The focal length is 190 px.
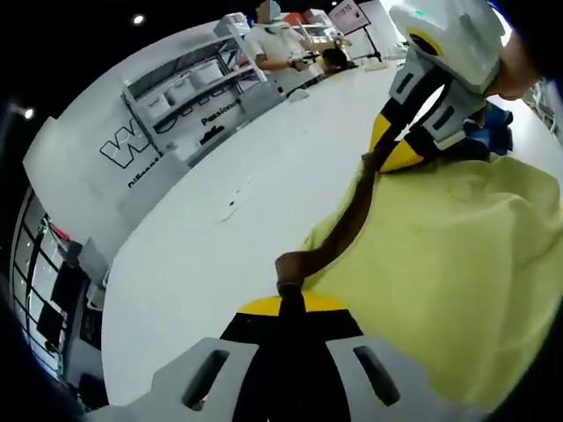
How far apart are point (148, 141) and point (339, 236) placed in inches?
99.20

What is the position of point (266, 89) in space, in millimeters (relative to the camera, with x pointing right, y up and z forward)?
(-242, 1487, 1932)

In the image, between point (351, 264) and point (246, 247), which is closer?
point (351, 264)

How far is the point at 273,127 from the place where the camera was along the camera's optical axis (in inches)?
22.04

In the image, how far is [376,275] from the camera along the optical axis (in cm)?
10.7

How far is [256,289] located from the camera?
0.150 metres

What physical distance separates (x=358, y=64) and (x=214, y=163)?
5.918 feet

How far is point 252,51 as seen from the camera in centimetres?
92.3

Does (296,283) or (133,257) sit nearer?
(296,283)

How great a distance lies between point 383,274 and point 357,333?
2.22 inches

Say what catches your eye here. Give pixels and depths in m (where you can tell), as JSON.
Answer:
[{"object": "dark brown edge band", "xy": [339, 237]}, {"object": "white table", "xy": [202, 255], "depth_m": 0.225}, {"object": "person", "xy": [277, 48]}, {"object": "pale yellow garment", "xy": [449, 264]}, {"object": "blue cloth", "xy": [497, 132]}]

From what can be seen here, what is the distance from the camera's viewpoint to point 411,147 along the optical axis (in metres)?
0.131

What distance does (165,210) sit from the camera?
50.1 centimetres

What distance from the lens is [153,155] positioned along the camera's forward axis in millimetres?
1821

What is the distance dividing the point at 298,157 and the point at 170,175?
32.42 inches

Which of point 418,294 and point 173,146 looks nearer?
point 418,294

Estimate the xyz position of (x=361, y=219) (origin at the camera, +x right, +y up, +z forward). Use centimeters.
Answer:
(6.3, -0.7, 14.9)

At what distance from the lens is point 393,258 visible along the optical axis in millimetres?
109
